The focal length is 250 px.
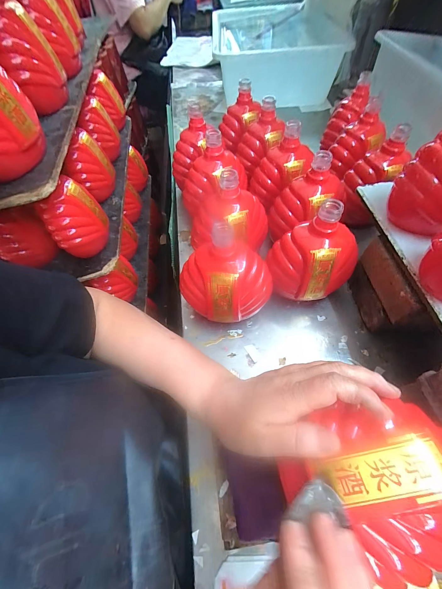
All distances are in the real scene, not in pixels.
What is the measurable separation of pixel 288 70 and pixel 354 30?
28.3 cm

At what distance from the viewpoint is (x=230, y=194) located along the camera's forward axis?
0.352m

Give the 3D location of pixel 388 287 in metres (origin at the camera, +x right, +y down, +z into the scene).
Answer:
(0.217, -0.009, 0.318)

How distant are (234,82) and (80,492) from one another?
85.7 cm

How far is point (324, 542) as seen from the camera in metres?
0.147

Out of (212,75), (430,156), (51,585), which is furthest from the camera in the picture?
(212,75)

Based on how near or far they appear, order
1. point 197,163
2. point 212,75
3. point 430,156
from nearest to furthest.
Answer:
point 430,156, point 197,163, point 212,75

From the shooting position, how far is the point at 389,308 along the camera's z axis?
0.317 meters

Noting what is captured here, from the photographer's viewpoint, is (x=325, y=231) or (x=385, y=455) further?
(x=325, y=231)

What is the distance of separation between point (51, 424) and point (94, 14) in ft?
4.635

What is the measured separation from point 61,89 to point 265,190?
0.378 metres

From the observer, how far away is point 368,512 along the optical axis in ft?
0.532

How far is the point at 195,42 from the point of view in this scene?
85.0cm

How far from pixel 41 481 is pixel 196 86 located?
1042 mm

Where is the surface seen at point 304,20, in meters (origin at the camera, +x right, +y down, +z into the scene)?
(0.251, -0.827, 0.740)

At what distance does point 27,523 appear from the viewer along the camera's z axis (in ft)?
0.454

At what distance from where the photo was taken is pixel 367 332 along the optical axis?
378mm

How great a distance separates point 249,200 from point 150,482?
0.362m

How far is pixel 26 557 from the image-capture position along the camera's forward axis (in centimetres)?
13.1

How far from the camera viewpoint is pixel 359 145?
1.511 ft

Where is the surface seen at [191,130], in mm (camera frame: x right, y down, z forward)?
(-56, -315, 473)

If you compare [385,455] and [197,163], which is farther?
[197,163]

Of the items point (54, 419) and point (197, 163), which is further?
point (197, 163)
